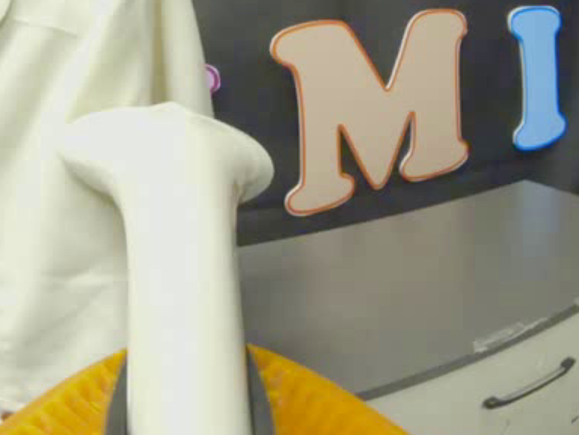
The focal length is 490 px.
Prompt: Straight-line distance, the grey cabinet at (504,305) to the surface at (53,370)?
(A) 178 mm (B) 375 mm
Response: (B)

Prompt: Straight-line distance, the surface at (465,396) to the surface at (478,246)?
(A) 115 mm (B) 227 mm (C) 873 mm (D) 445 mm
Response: (B)

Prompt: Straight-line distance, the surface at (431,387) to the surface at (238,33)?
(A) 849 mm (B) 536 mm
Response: (B)

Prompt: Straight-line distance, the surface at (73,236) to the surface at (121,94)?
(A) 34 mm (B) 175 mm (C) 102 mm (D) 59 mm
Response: (C)

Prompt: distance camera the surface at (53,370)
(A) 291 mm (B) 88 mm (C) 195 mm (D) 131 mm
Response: (A)

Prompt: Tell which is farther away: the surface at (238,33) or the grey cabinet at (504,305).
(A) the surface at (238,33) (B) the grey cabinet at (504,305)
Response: (A)

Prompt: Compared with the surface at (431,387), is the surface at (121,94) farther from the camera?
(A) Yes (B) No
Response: (B)

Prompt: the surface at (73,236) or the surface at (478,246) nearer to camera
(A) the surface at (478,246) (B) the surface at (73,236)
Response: (B)

